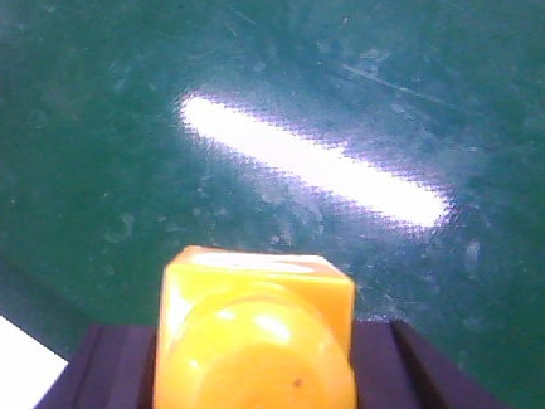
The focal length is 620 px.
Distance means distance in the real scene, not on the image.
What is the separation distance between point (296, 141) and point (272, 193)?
0.044 meters

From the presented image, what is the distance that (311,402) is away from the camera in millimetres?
84

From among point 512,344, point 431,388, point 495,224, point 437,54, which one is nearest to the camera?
point 431,388

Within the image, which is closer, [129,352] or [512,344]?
[129,352]

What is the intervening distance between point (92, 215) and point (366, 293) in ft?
0.546

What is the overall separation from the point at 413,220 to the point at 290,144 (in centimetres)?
9.2

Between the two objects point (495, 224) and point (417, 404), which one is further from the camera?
point (495, 224)

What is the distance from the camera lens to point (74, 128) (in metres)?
0.393

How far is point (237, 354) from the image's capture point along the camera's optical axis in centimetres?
8.3

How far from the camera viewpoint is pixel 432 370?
0.313 feet

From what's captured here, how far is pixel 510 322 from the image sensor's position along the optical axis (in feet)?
1.192

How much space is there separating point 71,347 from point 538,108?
0.347 metres

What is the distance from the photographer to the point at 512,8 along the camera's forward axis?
0.500 meters

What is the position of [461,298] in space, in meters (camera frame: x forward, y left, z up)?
(0.367, -0.108, -0.055)

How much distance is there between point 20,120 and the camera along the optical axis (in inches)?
15.40

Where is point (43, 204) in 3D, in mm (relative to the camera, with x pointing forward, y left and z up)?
(364, 135, 0)

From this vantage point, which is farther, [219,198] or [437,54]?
[437,54]

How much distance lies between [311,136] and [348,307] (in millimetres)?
318

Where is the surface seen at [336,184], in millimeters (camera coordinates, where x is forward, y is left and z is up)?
(398, -40, 13)

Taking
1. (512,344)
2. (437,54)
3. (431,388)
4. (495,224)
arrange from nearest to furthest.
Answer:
(431,388) < (512,344) < (495,224) < (437,54)

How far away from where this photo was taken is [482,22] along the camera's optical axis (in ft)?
1.600

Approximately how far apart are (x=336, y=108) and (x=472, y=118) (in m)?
0.094

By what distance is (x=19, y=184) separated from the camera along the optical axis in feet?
1.208
